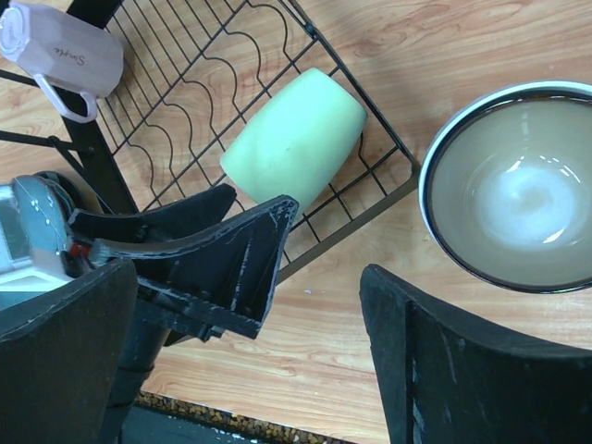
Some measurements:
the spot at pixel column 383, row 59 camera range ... 35.7 centimeters
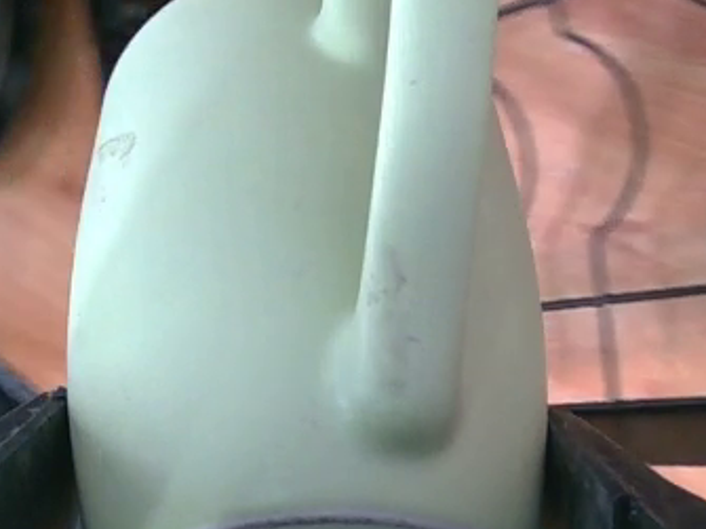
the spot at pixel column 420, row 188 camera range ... 9.9 centimeters
